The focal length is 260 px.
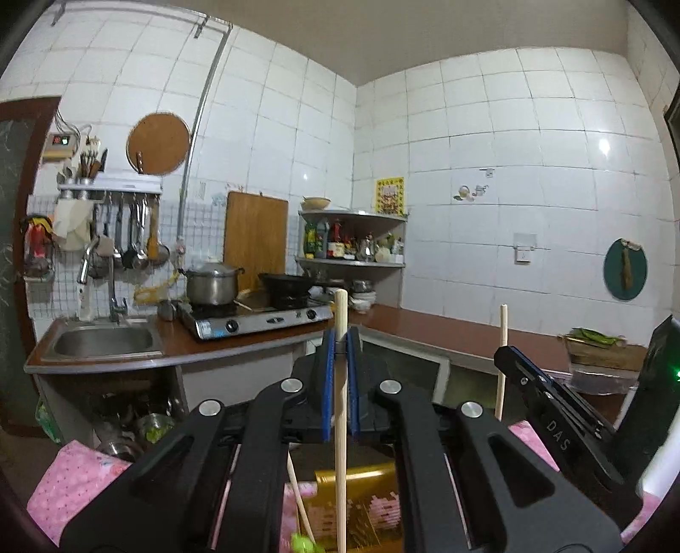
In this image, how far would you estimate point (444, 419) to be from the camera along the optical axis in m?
0.066

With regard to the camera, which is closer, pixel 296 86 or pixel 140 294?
pixel 140 294

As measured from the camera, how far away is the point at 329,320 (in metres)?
1.369

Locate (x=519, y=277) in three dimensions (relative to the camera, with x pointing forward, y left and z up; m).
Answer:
(1.270, -1.041, -0.039)

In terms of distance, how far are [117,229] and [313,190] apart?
4.397 feet

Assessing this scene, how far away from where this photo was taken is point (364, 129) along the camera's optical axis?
6.640ft

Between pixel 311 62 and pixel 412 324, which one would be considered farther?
pixel 311 62

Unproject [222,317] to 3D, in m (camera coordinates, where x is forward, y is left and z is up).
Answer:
(0.948, 0.458, -0.181)

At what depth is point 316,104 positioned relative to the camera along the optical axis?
1.753m

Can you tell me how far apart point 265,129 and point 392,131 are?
985 millimetres

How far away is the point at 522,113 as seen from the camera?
1144 mm

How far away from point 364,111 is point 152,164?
178.1cm

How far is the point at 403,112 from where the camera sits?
5.772 ft

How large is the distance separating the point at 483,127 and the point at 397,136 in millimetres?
690

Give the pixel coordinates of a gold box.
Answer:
(365, 502)

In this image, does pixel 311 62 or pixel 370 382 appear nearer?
pixel 370 382

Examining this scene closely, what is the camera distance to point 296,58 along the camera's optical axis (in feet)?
5.041

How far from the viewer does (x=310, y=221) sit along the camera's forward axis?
1.790 meters
